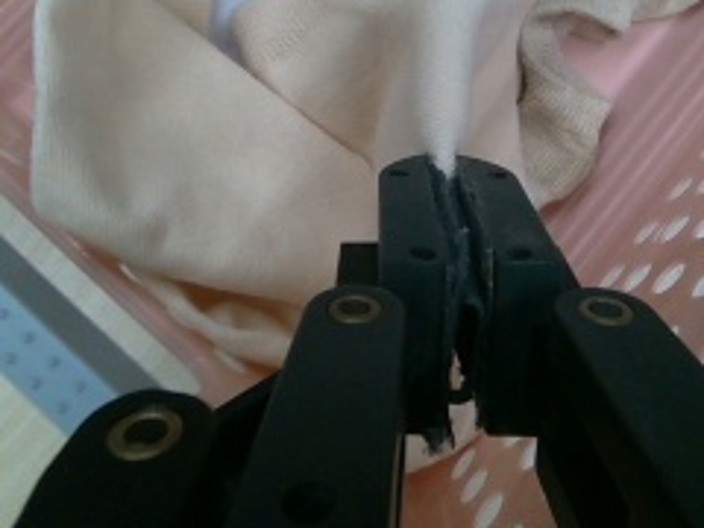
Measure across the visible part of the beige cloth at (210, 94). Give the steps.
Physical size: about 10.9 cm
Edge pixels: (40, 91), (515, 101)
Size in the image = sqrt((515 - 40)^2 + (101 - 91)^2) = 475 px
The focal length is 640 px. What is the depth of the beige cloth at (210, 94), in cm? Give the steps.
Depth = focal length * physical size / size in the image = 640 * 10.9 / 475 = 14.7 cm
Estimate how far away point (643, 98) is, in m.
0.19
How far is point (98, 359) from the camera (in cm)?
10.7
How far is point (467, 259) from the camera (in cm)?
9.3
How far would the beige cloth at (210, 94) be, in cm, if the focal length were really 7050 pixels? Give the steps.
Depth = focal length * physical size / size in the image = 7050 * 10.9 / 475 = 161.8 cm
